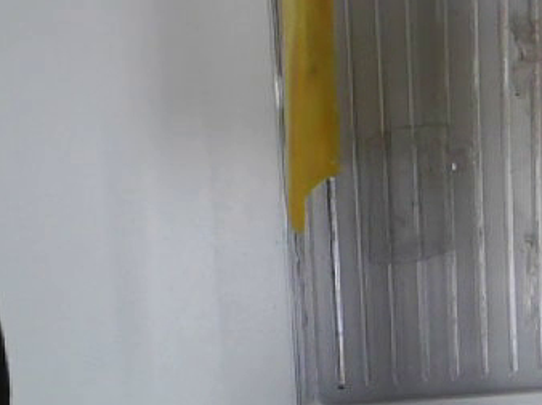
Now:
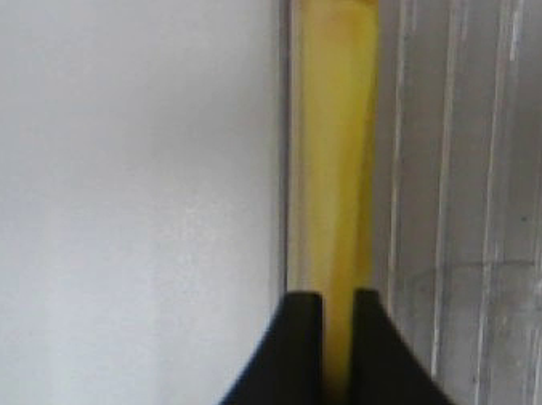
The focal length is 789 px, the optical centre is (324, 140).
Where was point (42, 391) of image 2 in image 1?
[143, 229]
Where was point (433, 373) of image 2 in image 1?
[386, 201]
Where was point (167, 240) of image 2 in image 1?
[214, 126]
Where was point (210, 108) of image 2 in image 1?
[234, 40]
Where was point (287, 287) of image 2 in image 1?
[290, 150]
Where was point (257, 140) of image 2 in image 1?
[264, 58]
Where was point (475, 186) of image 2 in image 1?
[400, 77]
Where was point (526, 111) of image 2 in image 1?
[425, 27]
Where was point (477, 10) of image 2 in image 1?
out of view
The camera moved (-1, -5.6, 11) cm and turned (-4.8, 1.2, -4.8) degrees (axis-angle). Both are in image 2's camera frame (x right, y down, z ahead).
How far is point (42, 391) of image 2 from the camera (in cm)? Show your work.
Match in image 1: (143, 229)
Lens distortion: small
Without the rotation = (143, 229) rotated by (4.8, -1.2, 4.8) degrees = (122, 147)
Disparity in y = 147 - 391 = -244 px
Pixels from centre = 147 - 140 = 7 px
Depth = (focal length · move down - pixels from centre · move ahead) / disparity = (789 · (-5.6) - 7 · 11) / (-244) = (-4418.4 - 77) / (-244) = -4495.4 / (-244) = 18.4 cm
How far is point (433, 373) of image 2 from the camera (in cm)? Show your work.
Match in image 1: (386, 201)
Lens distortion: small
Without the rotation = (386, 201) rotated by (4.8, -1.2, 4.8) degrees = (367, 139)
Disparity in y = 139 - 373 = -234 px
Pixels from centre = 139 - 140 = -1 px
Depth = (focal length · move down - pixels from centre · move ahead) / disparity = (789 · (-5.6) - (-1) · 11) / (-234) = (-4418.4 - (-11)) / (-234) = -4407.4 / (-234) = 18.8 cm
